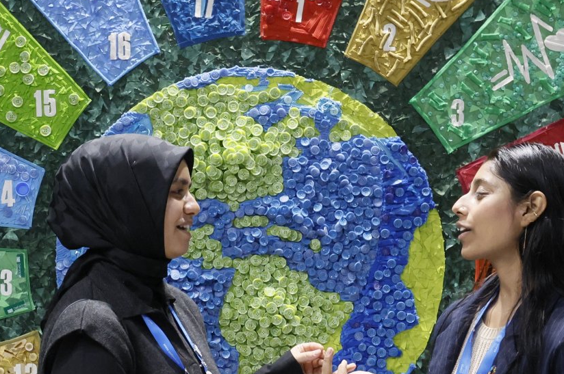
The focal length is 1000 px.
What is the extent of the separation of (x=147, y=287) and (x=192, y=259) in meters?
0.52

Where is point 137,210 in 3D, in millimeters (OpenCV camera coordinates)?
(-227, 37, 1573)

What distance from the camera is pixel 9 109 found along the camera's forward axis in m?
2.15

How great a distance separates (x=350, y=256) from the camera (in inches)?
84.6

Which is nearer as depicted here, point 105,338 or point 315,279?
point 105,338

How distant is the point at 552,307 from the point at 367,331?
0.62m

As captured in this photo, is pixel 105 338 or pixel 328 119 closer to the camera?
pixel 105 338

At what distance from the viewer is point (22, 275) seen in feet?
7.04

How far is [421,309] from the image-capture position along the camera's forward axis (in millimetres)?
2160

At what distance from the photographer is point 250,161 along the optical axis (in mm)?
2130

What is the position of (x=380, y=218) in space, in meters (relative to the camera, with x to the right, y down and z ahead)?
(0.21, 0.07, 2.15)

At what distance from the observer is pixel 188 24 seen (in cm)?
215

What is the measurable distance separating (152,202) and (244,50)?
68cm

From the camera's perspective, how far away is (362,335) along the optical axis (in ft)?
7.08

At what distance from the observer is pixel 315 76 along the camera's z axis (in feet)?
7.10

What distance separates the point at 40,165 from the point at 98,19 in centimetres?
34

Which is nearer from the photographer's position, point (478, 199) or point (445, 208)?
point (478, 199)

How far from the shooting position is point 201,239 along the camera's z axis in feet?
7.01

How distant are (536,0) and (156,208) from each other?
1032mm

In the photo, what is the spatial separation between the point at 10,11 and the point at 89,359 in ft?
3.20

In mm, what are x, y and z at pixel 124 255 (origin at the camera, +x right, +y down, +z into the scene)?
(-252, 110, 1601)
